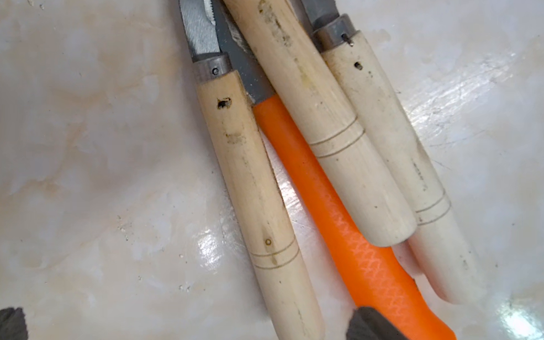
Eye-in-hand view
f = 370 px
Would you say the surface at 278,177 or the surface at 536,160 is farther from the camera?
The surface at 536,160
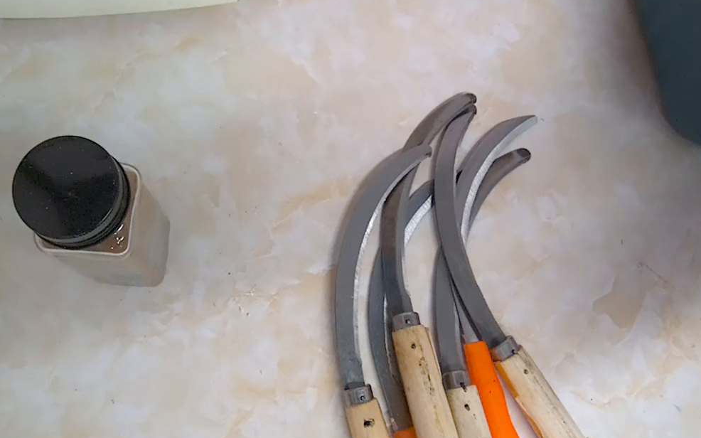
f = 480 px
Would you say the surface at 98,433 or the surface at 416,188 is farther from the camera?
The surface at 416,188
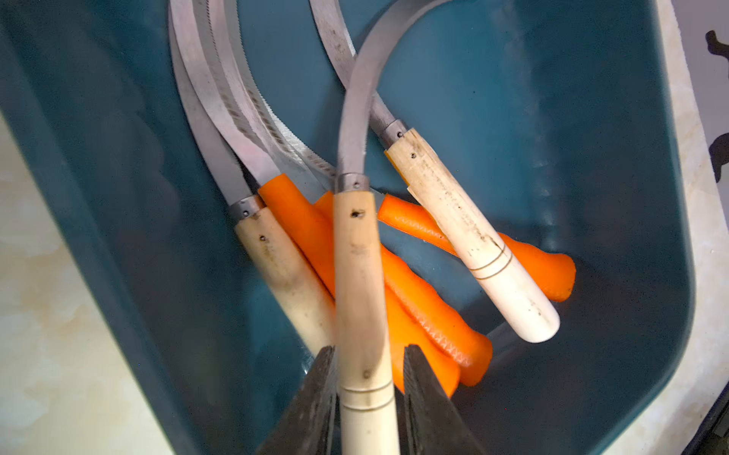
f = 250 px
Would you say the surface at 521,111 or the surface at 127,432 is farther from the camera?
The surface at 521,111
